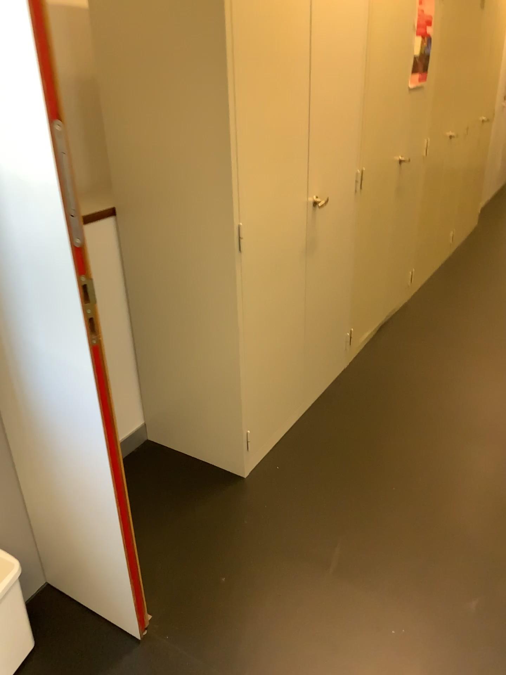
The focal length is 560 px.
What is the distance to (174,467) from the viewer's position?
88.7 inches

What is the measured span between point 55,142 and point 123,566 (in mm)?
1077

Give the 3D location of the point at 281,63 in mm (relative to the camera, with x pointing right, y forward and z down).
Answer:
(95, 1783, -846)

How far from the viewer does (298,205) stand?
209 cm

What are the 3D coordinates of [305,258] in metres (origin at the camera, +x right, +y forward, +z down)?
(0.21, 2.23, -0.29)

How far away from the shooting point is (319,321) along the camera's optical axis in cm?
249

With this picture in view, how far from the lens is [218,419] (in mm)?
2117

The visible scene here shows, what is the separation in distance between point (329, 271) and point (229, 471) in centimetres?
96

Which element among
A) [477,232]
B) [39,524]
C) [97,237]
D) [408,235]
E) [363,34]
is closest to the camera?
[39,524]

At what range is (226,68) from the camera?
155cm

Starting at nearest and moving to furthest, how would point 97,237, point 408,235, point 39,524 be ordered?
point 39,524
point 97,237
point 408,235

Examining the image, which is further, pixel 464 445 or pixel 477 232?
pixel 477 232

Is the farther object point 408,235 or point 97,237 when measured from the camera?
point 408,235

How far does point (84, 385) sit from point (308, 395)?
1493mm

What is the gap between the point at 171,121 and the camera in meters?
1.71

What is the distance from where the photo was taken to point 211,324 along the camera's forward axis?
195 centimetres

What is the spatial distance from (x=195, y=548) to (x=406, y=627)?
27.2 inches

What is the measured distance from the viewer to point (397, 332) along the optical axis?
3.26 metres

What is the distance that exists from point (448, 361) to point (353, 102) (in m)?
1.40

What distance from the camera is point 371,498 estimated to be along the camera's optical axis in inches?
80.5

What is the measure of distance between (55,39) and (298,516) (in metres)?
1.88

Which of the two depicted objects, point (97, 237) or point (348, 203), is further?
point (348, 203)

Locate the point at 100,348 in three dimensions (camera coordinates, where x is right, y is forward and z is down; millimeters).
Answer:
(-336, 1243, 40)
